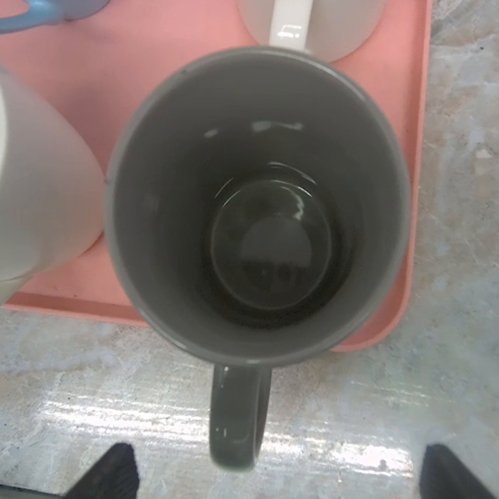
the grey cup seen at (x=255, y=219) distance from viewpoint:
21.4 centimeters
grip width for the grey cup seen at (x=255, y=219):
7.5 centimeters
